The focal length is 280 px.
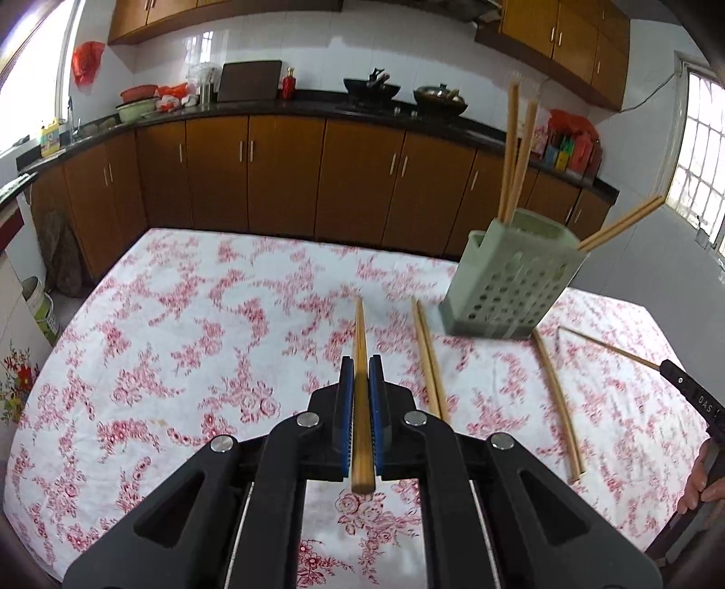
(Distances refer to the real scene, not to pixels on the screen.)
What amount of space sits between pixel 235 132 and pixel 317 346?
1.33 meters

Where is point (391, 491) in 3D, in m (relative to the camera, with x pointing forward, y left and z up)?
(0.169, -0.022, -0.146)

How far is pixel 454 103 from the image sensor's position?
1.20m

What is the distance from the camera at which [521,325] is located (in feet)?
1.00

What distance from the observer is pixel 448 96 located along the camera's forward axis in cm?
117.1

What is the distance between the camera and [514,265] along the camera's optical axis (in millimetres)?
240

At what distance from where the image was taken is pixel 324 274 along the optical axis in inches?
13.67

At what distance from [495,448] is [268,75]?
199.2 centimetres

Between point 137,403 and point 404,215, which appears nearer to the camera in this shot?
point 137,403

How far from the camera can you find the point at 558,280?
0.25m

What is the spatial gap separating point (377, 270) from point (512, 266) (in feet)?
0.59

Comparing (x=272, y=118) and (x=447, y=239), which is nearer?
(x=272, y=118)

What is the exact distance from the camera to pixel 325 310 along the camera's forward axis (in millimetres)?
303

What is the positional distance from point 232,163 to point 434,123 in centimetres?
107.6

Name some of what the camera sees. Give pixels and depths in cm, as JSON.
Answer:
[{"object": "floral tablecloth", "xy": [181, 345], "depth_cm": 23.0}]

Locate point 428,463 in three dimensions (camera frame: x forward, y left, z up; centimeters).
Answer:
(5.6, -1.6, -4.0)

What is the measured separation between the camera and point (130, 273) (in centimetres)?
28.2

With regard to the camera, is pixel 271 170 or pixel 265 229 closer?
pixel 271 170
